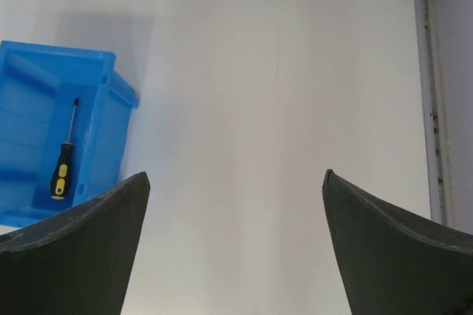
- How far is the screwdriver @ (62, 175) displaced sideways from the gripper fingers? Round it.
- Left: 26 centimetres
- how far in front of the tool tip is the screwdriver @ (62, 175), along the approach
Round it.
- About 17 centimetres
